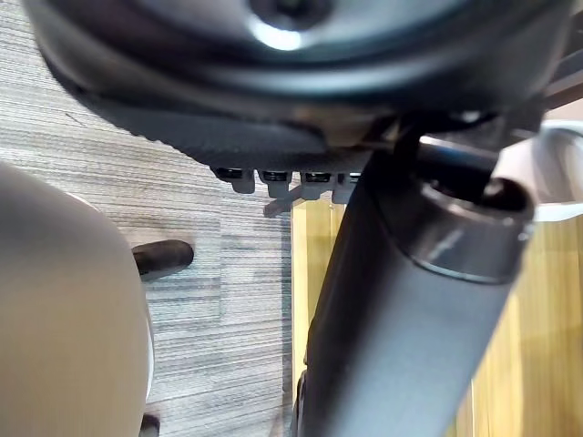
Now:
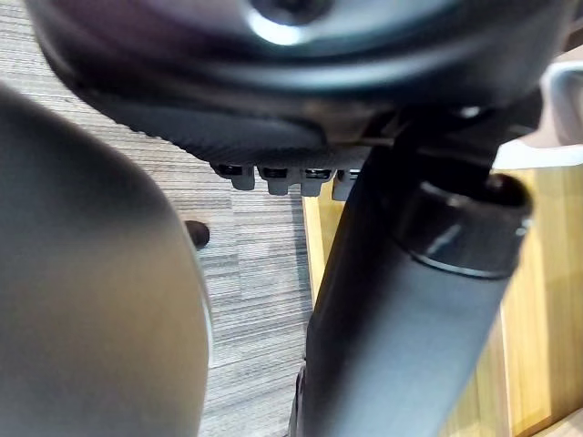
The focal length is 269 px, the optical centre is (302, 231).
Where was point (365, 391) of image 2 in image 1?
moved
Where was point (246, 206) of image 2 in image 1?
[235, 229]
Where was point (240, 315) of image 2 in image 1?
[216, 341]
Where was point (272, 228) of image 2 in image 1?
[259, 253]
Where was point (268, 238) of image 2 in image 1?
[254, 264]
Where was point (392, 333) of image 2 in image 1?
moved
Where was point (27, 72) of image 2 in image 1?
[32, 84]
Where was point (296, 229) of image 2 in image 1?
[283, 256]
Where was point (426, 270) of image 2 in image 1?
moved
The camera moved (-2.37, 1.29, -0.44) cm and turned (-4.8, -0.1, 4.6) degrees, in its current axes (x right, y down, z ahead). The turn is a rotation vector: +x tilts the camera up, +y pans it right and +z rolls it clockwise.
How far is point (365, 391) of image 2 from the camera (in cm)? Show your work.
In image 1: it moved, so can't triangulate
Depth by eye: about 4.3 cm
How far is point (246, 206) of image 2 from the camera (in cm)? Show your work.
In image 1: (235, 229)
Lens distortion: small
Without the rotation = (235, 229) rotated by (4.8, 0.1, -4.6) degrees = (234, 212)
Parallax in x = 234 - 246 = -12 px
Pixels from centre = 234 - 302 = -68 px
Depth = (focal length * move right - pixels from centre * move ahead) / parallax = (269 * (-2.37) - (-68) * (-0.44)) / (-12) = (-637.53 - 29.92) / (-12) = -667.45 / (-12) = 55.6 cm
